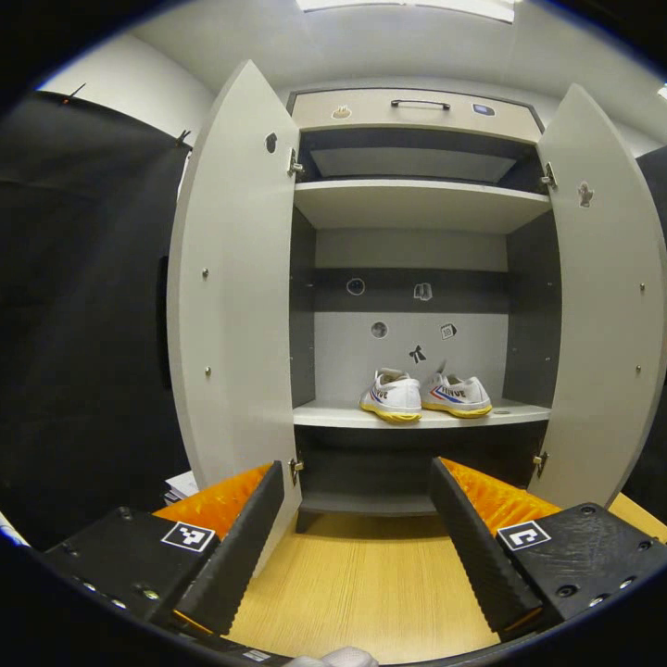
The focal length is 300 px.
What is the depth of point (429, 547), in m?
0.429
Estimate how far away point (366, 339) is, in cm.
70.2
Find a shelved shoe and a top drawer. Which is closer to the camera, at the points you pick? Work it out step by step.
Shelved shoe: at (389, 399), depth ≈ 47.7 cm
Top drawer: at (401, 114), depth ≈ 41.3 cm
Compare the depths: 41.3 < 47.7
Closer to the camera: top drawer
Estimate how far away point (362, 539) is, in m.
0.472
